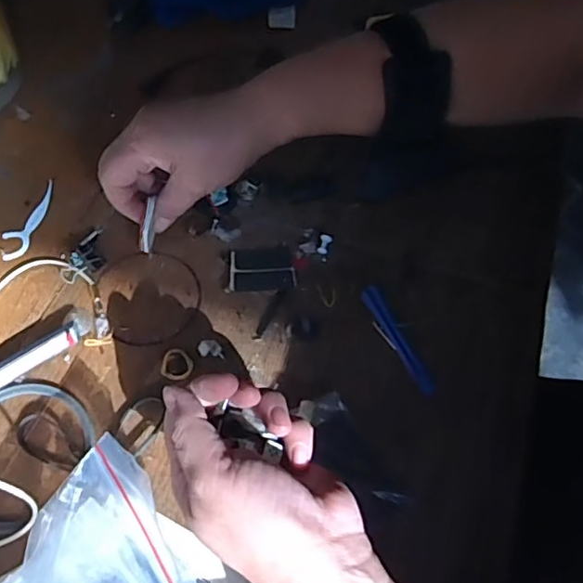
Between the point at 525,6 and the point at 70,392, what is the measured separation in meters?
0.343

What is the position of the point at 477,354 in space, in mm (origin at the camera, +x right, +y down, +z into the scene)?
(119, 41, 380)

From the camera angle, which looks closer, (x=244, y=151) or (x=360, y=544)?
(x=360, y=544)

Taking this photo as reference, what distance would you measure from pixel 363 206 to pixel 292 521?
0.838 feet

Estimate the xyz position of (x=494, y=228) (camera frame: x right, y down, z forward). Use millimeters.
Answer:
(146, -45, 430)

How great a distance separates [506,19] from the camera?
0.327 meters

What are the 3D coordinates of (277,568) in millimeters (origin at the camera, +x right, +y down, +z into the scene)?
(-6, 112, 232)

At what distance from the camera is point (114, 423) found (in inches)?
13.52

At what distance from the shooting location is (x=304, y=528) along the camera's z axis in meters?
0.236

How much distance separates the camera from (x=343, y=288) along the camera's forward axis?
1.310 ft

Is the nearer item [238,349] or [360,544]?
[360,544]

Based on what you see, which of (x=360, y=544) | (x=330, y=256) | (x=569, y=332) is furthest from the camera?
(x=569, y=332)

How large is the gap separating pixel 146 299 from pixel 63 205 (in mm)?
108

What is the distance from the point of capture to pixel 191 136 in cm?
35.0

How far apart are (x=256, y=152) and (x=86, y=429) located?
0.652 ft

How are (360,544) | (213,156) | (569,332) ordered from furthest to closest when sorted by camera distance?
1. (569,332)
2. (213,156)
3. (360,544)

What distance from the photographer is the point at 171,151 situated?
35.2 centimetres

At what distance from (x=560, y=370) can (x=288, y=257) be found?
978 millimetres

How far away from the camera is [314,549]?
0.766 ft

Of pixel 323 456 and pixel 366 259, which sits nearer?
pixel 323 456

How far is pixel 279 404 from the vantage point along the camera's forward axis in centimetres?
28.7

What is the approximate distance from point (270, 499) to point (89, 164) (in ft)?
1.051

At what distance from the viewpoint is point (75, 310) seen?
0.381m
